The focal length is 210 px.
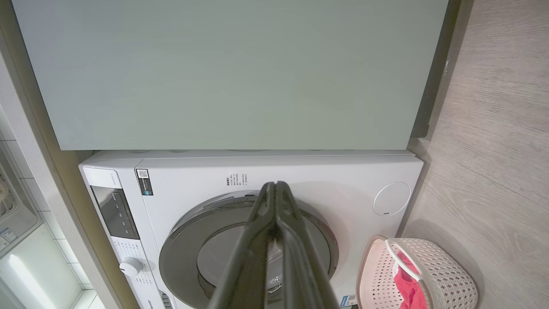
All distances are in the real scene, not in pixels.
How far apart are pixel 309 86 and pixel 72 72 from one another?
464mm

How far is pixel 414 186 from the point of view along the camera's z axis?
1.950ft

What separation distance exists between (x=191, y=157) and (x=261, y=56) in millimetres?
268

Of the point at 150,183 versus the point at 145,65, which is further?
the point at 150,183

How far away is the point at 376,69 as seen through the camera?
0.452 meters

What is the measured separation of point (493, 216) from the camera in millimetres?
418

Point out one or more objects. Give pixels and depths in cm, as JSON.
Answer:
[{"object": "door", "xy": [197, 253], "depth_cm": 56.9}]

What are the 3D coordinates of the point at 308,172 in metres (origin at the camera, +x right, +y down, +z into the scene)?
(0.081, 0.000, 0.522)

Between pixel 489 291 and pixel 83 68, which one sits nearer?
pixel 83 68

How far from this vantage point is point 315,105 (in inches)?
18.43

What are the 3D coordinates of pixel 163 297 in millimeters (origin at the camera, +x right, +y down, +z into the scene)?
(-373, 417, 686)

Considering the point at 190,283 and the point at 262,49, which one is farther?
the point at 190,283

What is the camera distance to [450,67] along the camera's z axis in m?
0.507

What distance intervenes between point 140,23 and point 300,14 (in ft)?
0.958

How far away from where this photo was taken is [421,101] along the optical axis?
506 millimetres

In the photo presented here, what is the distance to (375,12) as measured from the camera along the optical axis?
1.332 feet

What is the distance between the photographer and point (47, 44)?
353 mm

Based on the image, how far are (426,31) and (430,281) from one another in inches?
20.72
